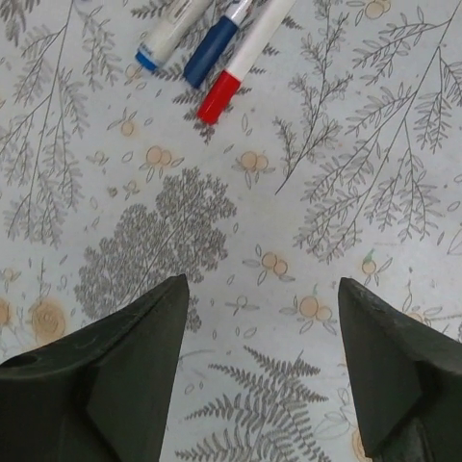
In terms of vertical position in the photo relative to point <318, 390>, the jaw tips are further up.
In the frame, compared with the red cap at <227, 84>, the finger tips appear lower.
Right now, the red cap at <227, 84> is 133 mm from the gripper tips.
